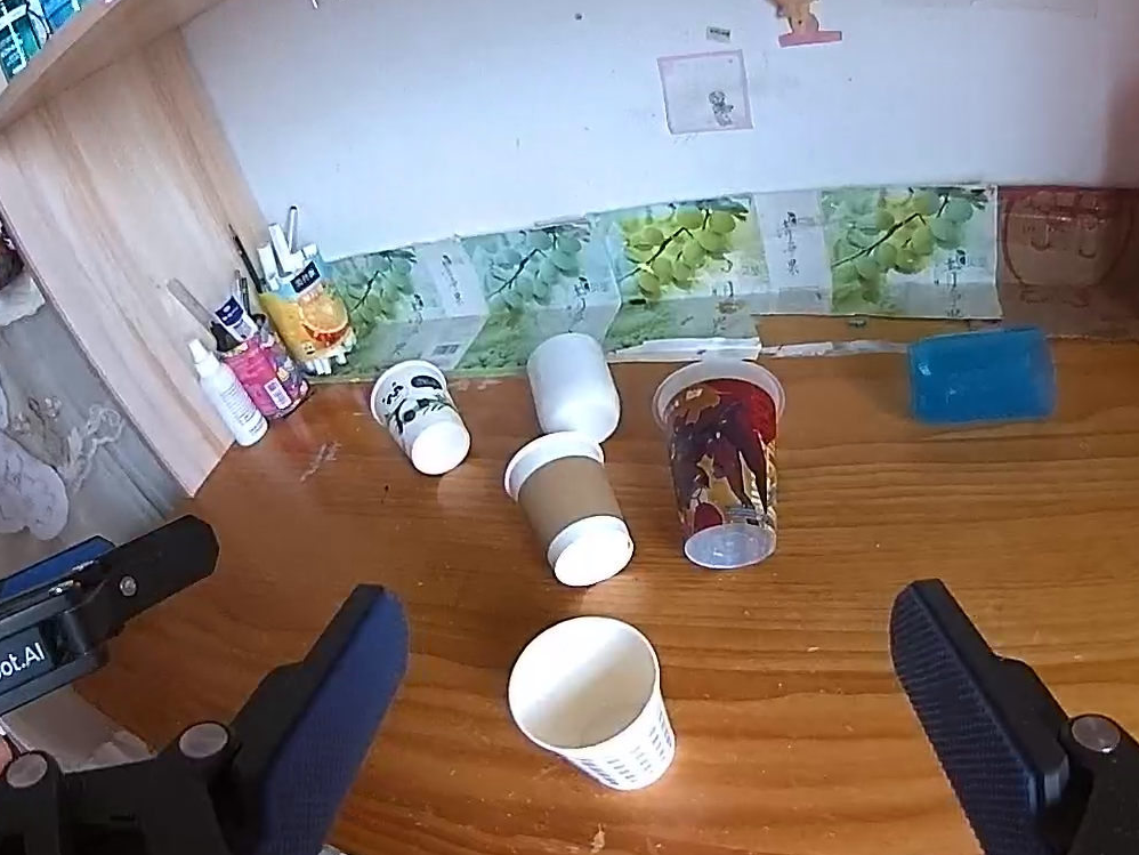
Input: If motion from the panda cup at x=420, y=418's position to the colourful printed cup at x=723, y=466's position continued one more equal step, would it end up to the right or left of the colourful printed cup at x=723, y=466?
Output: Right.
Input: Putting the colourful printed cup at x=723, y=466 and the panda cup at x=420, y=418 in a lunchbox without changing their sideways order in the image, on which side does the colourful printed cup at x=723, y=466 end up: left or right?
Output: Right.
